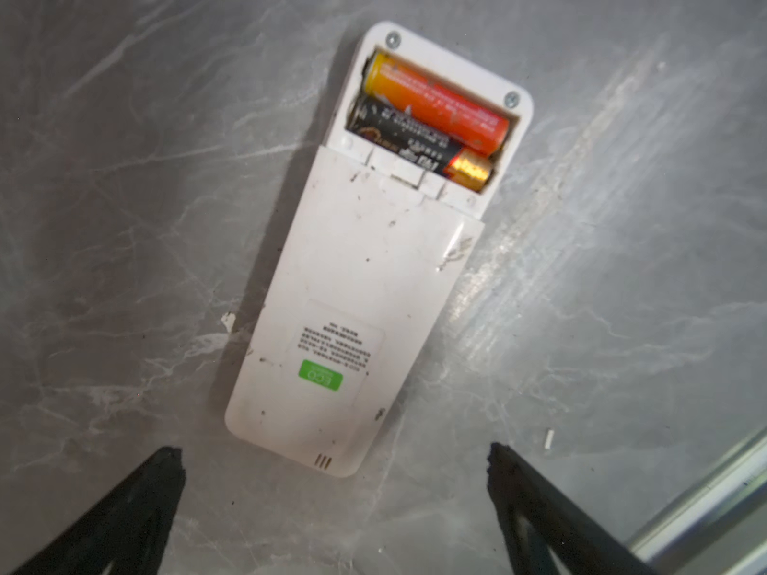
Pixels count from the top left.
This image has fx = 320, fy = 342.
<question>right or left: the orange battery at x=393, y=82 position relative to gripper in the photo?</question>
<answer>Right.</answer>
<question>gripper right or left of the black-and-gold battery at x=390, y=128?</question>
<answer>Left.</answer>
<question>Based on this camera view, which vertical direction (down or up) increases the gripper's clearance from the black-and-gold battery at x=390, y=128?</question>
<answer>Down.</answer>
